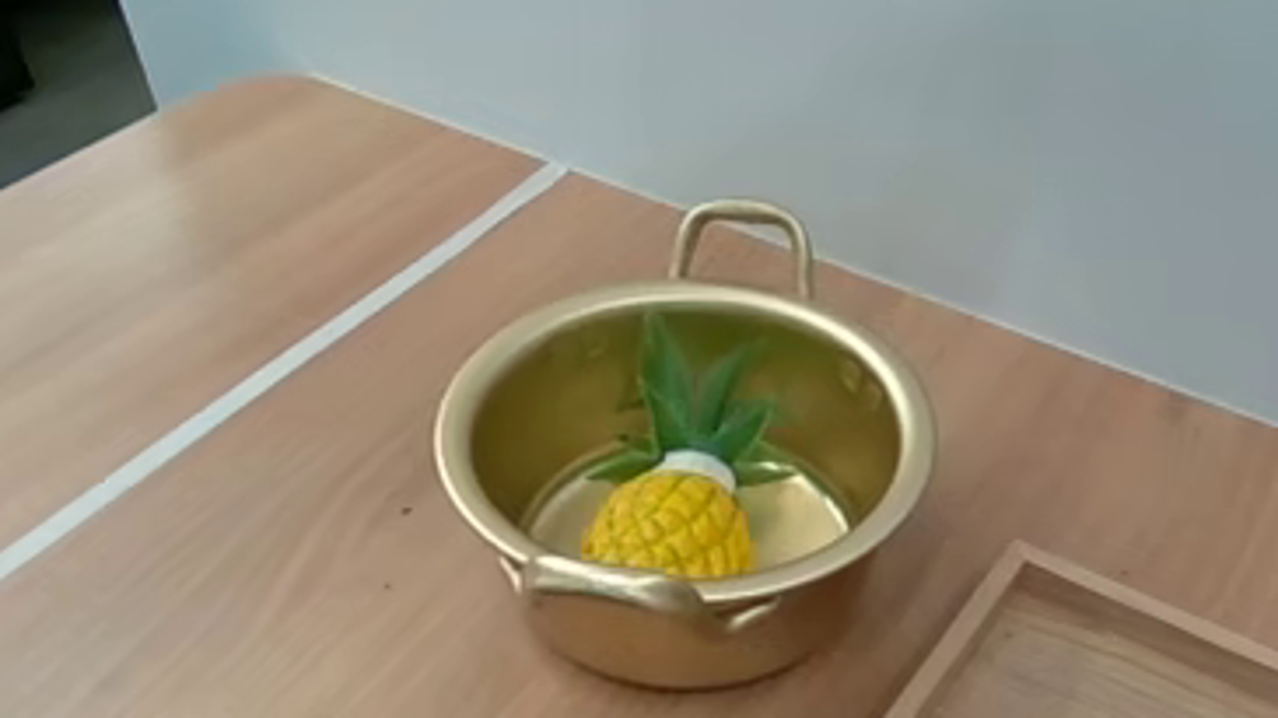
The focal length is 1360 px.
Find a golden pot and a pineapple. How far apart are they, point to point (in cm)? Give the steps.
Golden pot: pixel (533, 408), depth ≈ 50.2 cm
Pineapple: pixel (674, 520), depth ≈ 44.5 cm
Difference across the image ≈ 7.1 cm
Depth difference = 50.2 - 44.5 = 5.7 cm
Distance = sqrt(difference across the image^2 + depth difference^2) = sqrt(7.1^2 + 5.7^2) = 9.1 cm
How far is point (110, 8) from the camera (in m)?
2.41
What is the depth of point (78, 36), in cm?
232.9
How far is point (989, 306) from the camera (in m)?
0.62
